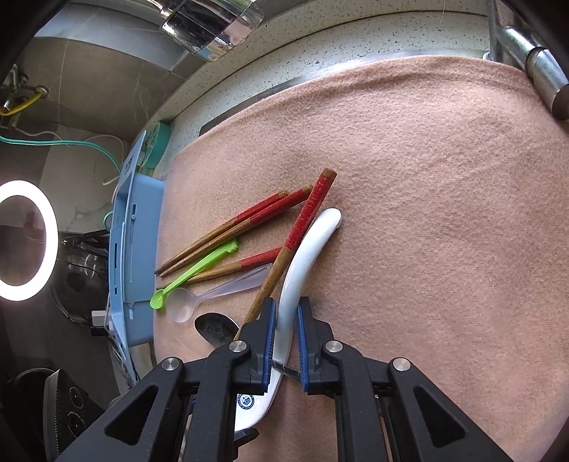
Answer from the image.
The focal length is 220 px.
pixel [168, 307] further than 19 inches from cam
no

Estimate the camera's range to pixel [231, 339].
6.0 inches

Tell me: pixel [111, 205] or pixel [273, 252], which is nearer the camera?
pixel [273, 252]

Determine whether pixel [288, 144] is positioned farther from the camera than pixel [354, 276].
yes

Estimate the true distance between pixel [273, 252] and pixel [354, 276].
2.0 inches

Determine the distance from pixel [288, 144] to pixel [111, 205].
23.6 inches

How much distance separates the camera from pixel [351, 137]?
4.3 inches

